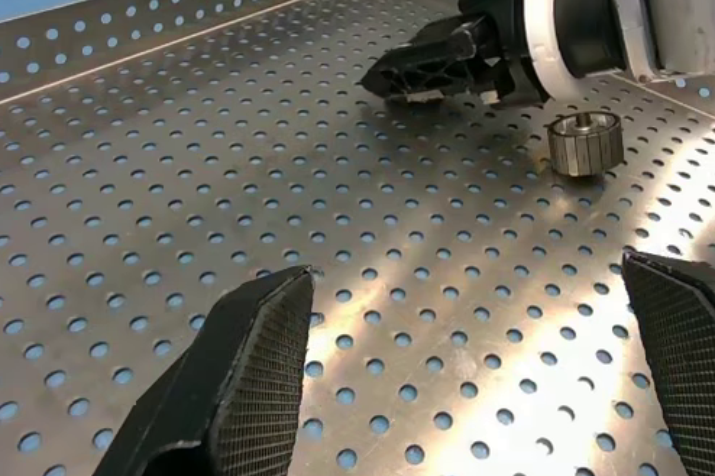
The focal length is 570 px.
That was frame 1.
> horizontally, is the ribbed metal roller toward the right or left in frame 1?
Right.
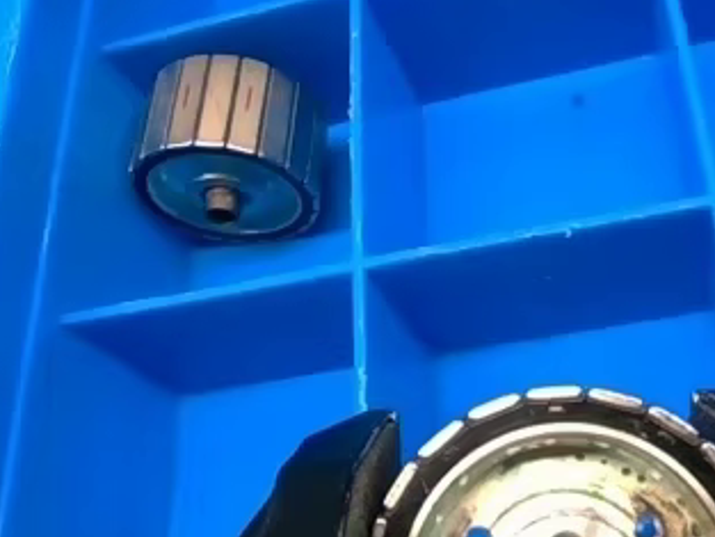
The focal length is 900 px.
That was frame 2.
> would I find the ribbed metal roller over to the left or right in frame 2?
Left.
